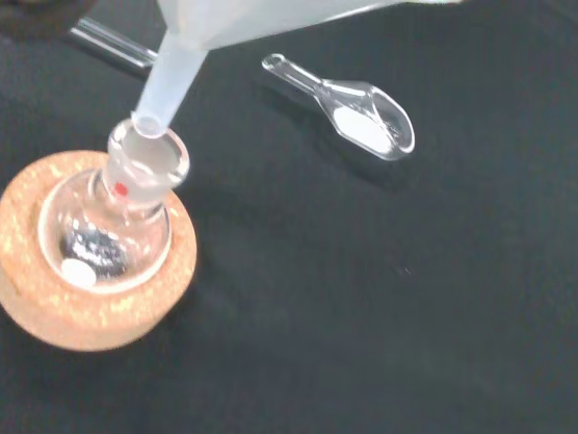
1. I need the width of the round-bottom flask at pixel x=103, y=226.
The span of the round-bottom flask at pixel x=103, y=226 from edge to edge is 4.4 cm.
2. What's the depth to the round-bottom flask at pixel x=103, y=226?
The round-bottom flask at pixel x=103, y=226 sits 23.7 cm from the camera.
